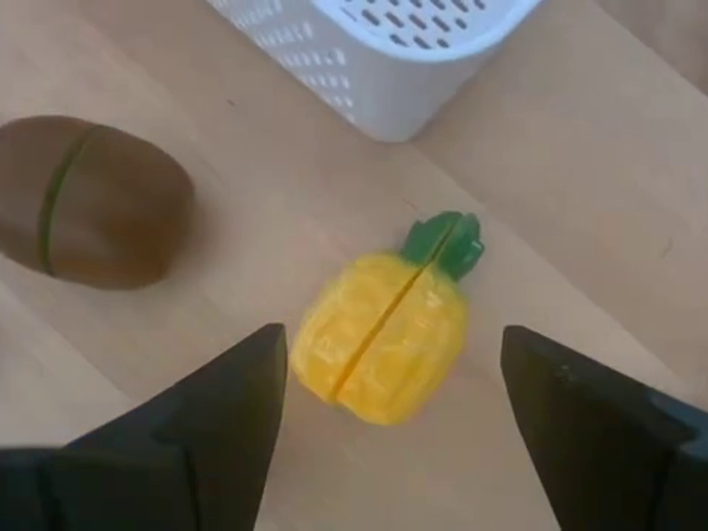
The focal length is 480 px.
### What's the distance to the brown kiwi near (81,202) from the camera position, in cm?
Looks like 14.3cm.

### Determine whether the spot at (427,130) is located at a distance greater than 8cm from the camera. Return a boolean.
True

### The spot at (233,68) — depth, in cm?
It's about 19.4cm away.

### which is nearer, the spot at (70,191) or the spot at (323,472)
Should be the spot at (70,191).

